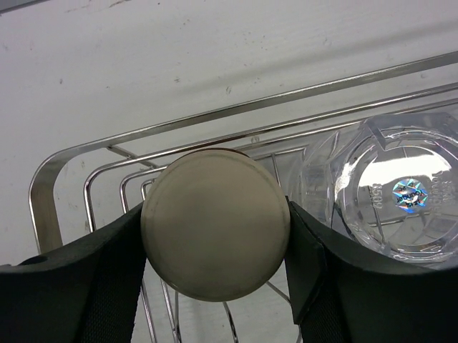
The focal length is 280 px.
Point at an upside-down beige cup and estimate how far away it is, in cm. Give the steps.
Pixel: (215, 224)
Edges: (160, 277), (270, 174)
Apparent size = sqrt((270 - 160)^2 + (277 - 174)^2) = 151 px
Physical size: about 6.2 cm
Distance from the camera = focal length * physical size / apparent size = 280 * 6.2 / 151 = 11.5 cm
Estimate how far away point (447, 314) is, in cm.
4.1
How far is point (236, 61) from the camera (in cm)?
22.2
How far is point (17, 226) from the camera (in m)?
0.248
